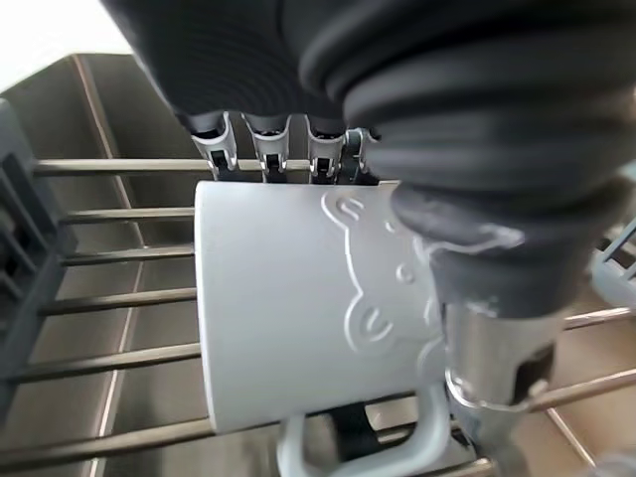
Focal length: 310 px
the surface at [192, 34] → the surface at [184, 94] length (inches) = 0.9
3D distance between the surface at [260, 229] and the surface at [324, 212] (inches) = 0.8
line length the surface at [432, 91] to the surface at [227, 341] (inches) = 2.5
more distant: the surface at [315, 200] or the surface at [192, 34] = surface at [315, 200]
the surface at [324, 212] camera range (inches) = 3.6
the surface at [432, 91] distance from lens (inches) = 1.9
